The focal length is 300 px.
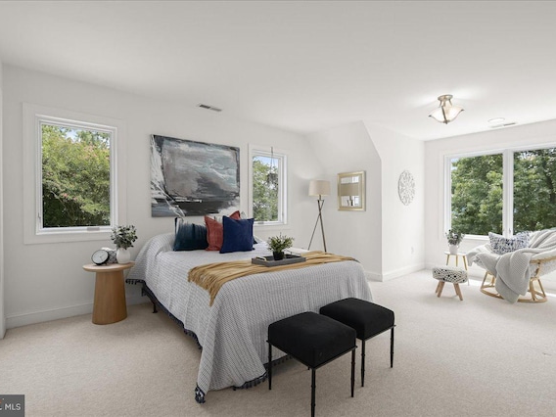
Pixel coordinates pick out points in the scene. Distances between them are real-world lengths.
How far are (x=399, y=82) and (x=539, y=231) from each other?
3300 mm

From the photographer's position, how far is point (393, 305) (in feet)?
12.3

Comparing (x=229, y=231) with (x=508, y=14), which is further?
(x=229, y=231)

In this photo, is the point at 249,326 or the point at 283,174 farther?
the point at 283,174

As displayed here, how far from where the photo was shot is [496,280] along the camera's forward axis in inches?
158

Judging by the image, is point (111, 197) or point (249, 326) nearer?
point (249, 326)

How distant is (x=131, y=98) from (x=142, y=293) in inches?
93.0

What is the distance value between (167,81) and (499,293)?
4796 millimetres

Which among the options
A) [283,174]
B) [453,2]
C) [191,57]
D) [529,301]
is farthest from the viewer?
[283,174]

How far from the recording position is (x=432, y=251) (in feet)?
19.6

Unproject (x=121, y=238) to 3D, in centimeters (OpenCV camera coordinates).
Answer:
(-164, 31, 310)

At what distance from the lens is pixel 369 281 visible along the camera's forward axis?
498cm

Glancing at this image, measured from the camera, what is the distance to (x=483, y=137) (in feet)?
17.4

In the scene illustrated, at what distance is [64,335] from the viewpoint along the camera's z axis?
2.75 meters

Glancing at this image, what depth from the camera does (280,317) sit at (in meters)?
2.21

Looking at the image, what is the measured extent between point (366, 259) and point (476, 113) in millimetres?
2700

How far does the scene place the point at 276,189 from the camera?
5235mm

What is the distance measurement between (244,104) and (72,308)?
10.2 feet

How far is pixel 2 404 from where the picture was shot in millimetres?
1751

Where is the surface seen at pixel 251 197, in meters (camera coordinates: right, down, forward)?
(-0.42, -0.18, 4.67)

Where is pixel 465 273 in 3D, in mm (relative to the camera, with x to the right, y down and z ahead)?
(2433, 846, 3971)

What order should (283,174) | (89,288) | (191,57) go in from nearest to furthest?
(191,57)
(89,288)
(283,174)

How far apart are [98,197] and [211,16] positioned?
244cm
